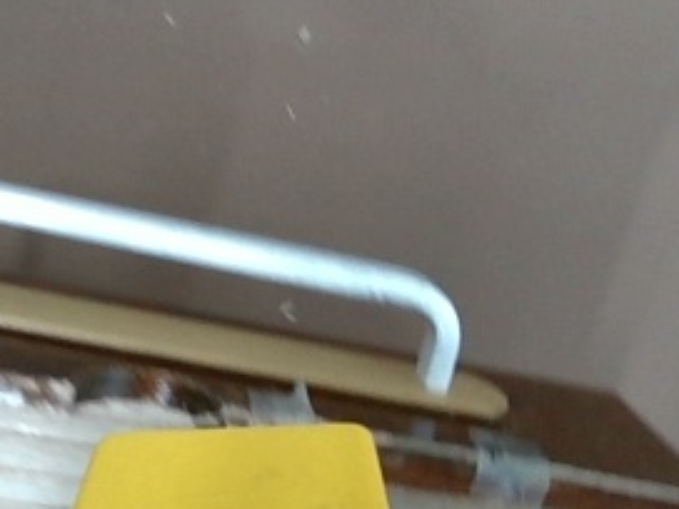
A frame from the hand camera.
Point (385, 108) lies at roughly 41 centimetres from the camera.
The distance from the camera to point (418, 455) is 25 centimetres.
Relative to the camera, point (657, 397) sits at a depth of 47 centimetres.
Point (76, 63) is at a depth of 38 centimetres.
